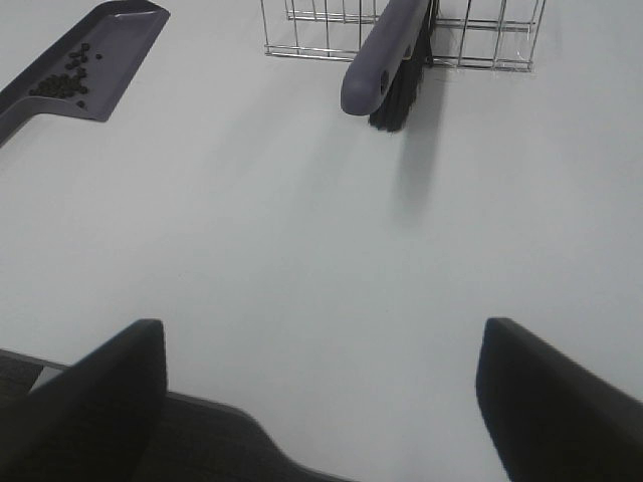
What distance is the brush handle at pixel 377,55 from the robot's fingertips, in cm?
About 26.4 cm.

